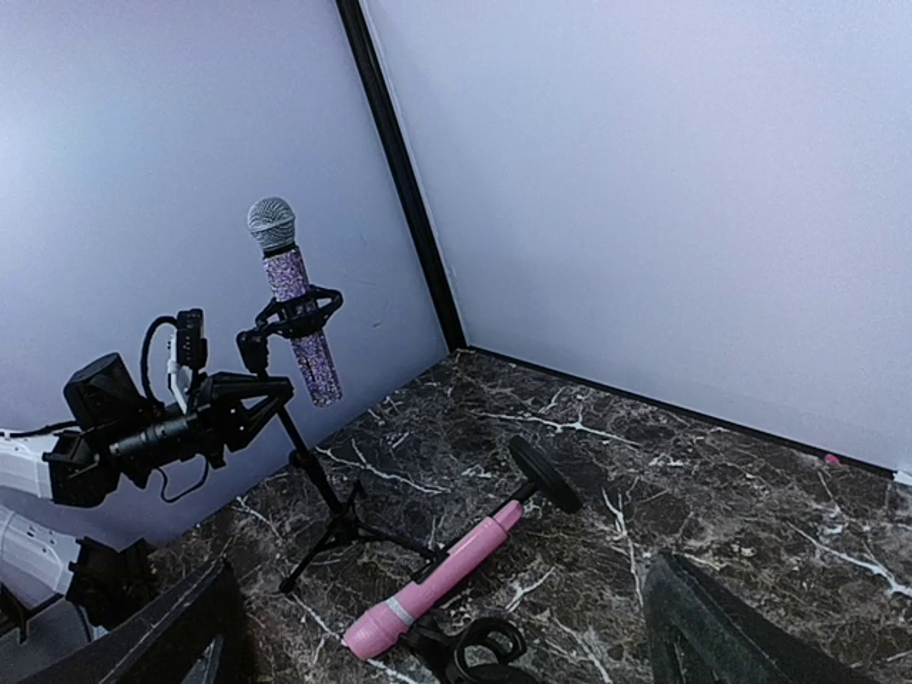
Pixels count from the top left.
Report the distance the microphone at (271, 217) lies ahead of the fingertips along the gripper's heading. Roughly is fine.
40 cm

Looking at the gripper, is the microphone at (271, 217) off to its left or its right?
Left

